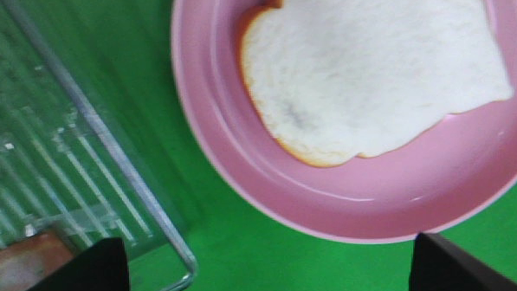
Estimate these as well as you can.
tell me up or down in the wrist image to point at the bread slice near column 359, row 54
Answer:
Up
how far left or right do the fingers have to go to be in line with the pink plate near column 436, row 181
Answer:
Right 0.104 metres
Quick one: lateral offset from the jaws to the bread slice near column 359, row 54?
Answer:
Right 0.048 metres
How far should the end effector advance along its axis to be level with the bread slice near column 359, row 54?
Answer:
0.116 metres
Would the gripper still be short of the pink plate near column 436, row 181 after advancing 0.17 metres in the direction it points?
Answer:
No
